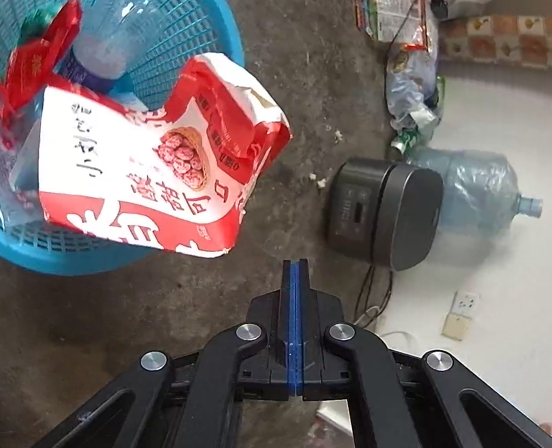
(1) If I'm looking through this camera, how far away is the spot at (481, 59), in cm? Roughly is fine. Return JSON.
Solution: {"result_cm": 80}
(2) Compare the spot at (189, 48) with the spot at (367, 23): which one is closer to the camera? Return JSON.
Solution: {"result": "spot at (189, 48)"}
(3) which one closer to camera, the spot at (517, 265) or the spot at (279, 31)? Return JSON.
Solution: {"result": "spot at (279, 31)"}
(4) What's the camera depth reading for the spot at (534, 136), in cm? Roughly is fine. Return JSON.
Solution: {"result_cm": 73}
